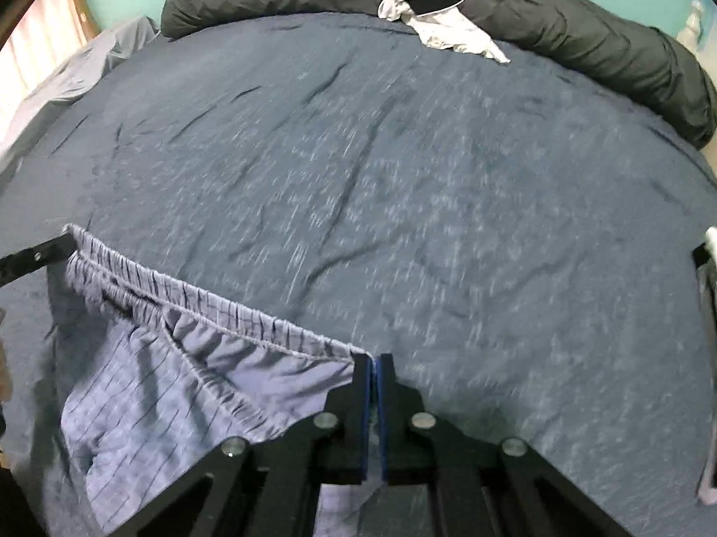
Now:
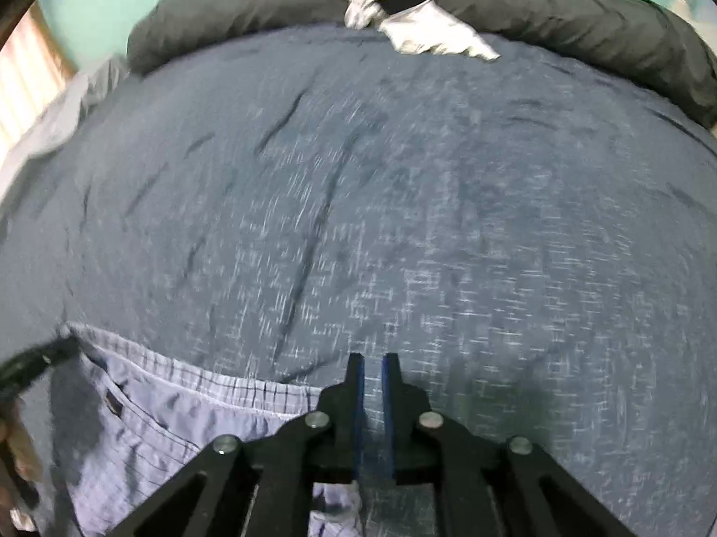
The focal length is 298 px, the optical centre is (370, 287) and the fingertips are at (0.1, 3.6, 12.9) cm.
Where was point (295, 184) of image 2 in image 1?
[340, 128]
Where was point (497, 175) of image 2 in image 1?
[503, 145]
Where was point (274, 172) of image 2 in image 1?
[322, 118]
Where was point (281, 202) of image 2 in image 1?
[329, 139]
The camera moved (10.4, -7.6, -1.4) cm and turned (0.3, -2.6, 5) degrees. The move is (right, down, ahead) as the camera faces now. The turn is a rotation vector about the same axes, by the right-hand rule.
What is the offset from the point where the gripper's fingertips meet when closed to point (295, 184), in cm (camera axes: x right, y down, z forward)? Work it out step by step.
In image 1: (340, 128)
Lens distortion: too large to triangulate
Depth by eye ≈ 28.1 cm
Right of the camera ≈ -7.6 cm
Down from the camera ≈ -10.4 cm
Offset = (right, down, depth) − fingertips = (-7.6, -10.4, 28.1) − (0.1, 3.6, 12.9) = (-7.7, -14.0, 15.2) cm
Between the fingers? no
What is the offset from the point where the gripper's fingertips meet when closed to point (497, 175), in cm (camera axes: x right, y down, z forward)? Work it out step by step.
In image 1: (503, 145)
Lens distortion: too large to triangulate
Depth by eye ≈ 27.1 cm
Right of the camera ≈ 13.0 cm
Down from the camera ≈ -11.5 cm
Offset = (right, down, depth) − fingertips = (13.0, -11.5, 27.1) − (0.1, 3.6, 12.9) = (12.9, -15.1, 14.2) cm
Between the fingers? no
